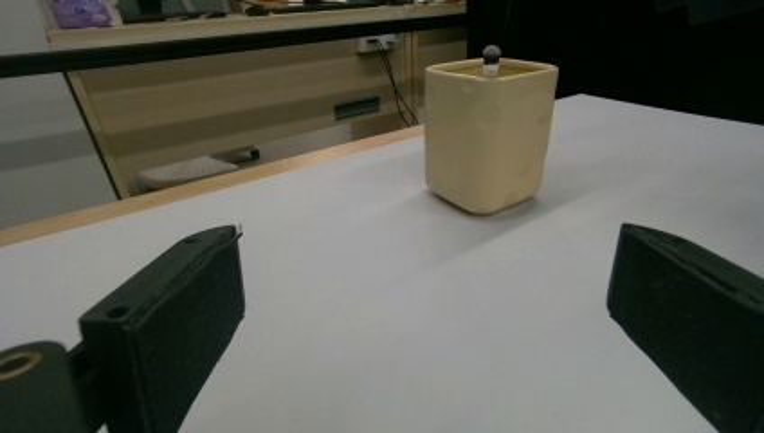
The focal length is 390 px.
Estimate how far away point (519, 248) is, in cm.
28.2
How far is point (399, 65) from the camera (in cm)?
161.3
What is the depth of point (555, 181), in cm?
37.3
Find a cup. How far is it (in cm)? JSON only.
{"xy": [489, 136], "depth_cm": 28.2}
